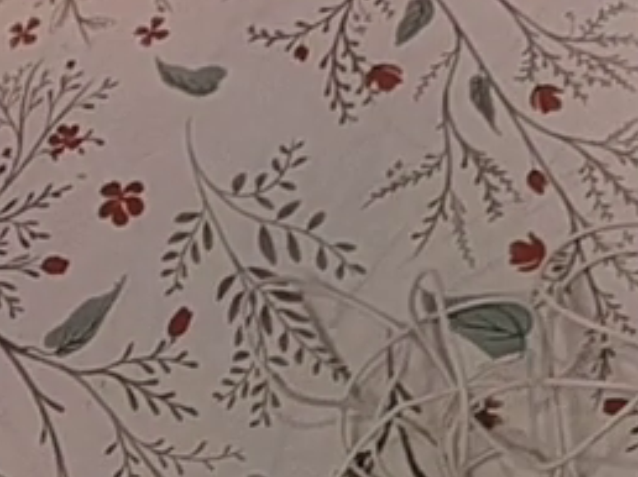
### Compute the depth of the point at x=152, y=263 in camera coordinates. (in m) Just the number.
0.259

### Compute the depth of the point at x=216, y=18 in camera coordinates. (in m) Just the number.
0.296

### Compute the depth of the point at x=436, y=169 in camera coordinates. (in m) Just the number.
0.258

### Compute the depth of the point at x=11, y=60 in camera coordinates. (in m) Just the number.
0.304

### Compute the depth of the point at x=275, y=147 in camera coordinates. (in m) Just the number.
0.269

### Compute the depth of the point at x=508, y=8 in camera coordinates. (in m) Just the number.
0.281

